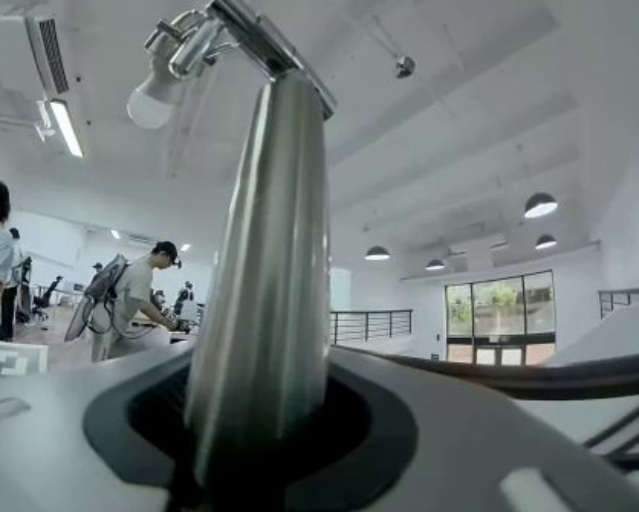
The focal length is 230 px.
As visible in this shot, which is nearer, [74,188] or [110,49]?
[110,49]

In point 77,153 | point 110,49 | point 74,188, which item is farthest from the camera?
point 74,188

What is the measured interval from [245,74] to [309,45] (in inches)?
33.41

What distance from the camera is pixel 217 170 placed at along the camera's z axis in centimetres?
414.8

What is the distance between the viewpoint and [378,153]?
398.1cm

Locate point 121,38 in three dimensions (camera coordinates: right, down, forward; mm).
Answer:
(-1841, -2184, 1130)

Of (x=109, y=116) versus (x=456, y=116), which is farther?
(x=456, y=116)

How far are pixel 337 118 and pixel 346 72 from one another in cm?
82.3

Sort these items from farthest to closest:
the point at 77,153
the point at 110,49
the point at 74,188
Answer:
the point at 74,188 → the point at 77,153 → the point at 110,49

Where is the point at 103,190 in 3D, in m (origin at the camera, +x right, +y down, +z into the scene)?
(-4.247, -1.248, 3.174)

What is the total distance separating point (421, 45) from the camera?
79.17 inches

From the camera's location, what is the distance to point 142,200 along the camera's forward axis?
3.744m

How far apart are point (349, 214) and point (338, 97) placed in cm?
368.8

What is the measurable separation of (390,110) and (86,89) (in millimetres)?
4205

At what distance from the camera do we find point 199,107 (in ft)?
7.346

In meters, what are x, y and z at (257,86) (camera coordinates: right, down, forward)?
(-0.693, -2.167, 2.403)

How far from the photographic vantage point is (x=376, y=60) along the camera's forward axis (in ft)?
7.247

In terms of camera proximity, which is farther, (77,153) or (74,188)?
(74,188)

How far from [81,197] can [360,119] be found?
5.318 meters

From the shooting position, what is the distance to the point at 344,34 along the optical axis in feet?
6.072

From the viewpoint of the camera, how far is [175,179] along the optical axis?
4.134 m

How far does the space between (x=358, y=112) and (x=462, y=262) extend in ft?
17.814

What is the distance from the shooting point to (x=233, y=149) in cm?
357.8
